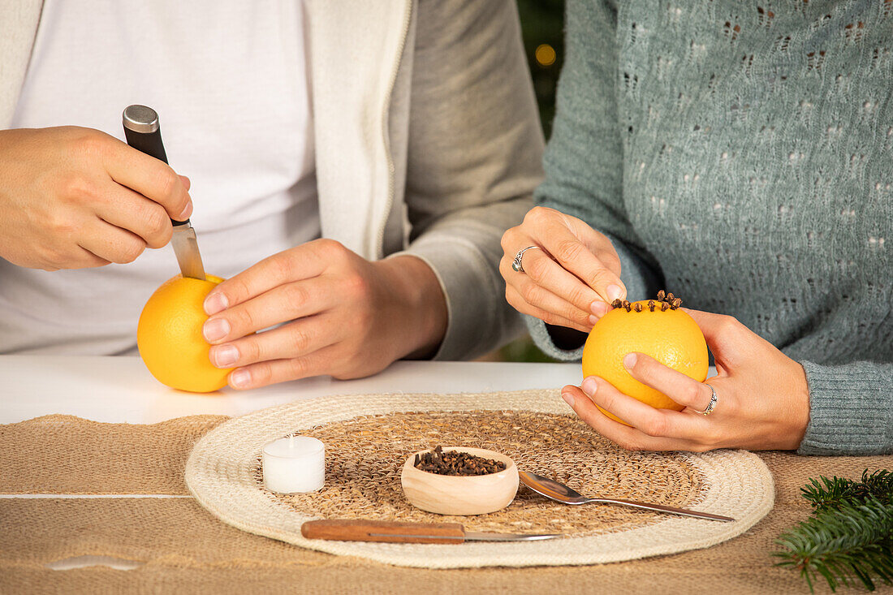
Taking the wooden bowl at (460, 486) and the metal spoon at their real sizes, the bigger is the metal spoon.
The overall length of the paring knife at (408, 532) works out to 157 mm.
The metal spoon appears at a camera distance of 749 mm.
